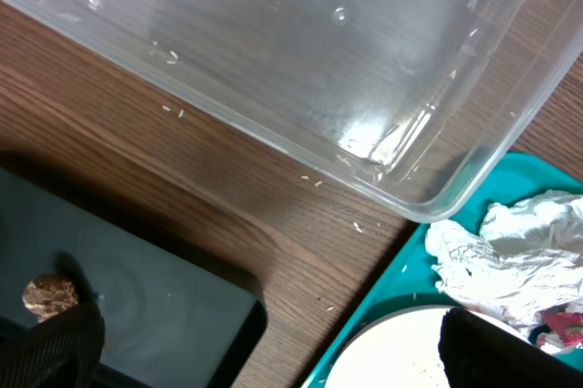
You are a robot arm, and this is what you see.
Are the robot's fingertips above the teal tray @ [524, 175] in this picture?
No.
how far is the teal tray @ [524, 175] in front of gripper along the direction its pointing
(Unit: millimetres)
That'd be 173 millimetres.
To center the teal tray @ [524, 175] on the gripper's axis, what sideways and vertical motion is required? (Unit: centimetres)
Move the gripper 19.0 centimetres right and 2.9 centimetres down.
